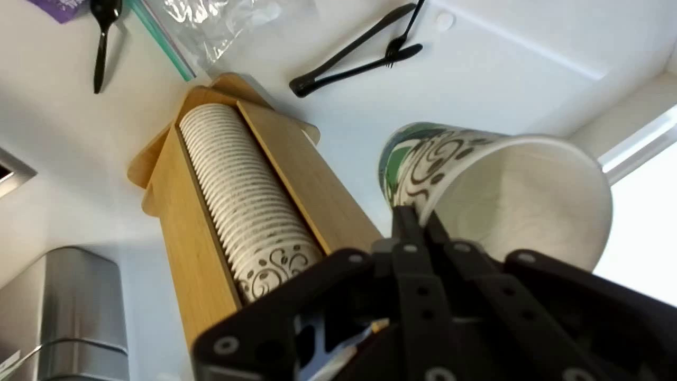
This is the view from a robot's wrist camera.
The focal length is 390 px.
From where this photo was taken, how far away is the stacked cups at (246,195)? Answer: ~0.385 meters
How far apart, point to point, are the stacked cups at (246,195) and point (13,277)? Answer: ~0.456 meters
Find the distance between point (240,84) and the camera. Answer: ~0.557 meters
How far does point (108,59) lie from the point of view of this shot? Answer: ~0.463 meters
Give me the range from the camera to point (131,51). Answer: ~0.469 meters
Is point (577,74) less than 2 meters out from the lens? (yes/no) Answer: Yes
